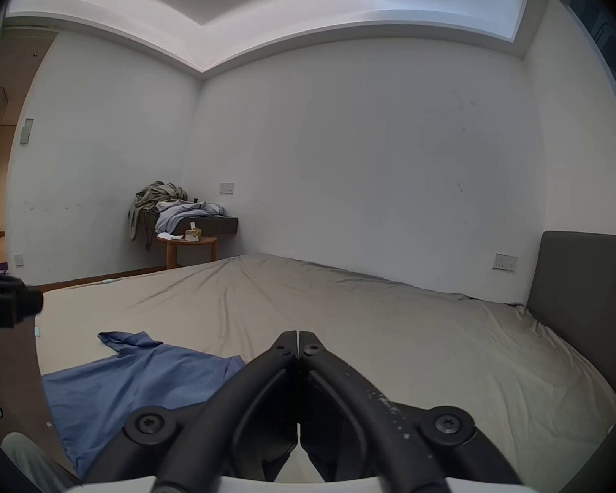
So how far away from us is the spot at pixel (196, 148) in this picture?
196cm

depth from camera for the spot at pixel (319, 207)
146cm

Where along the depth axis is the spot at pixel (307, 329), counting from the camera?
66cm

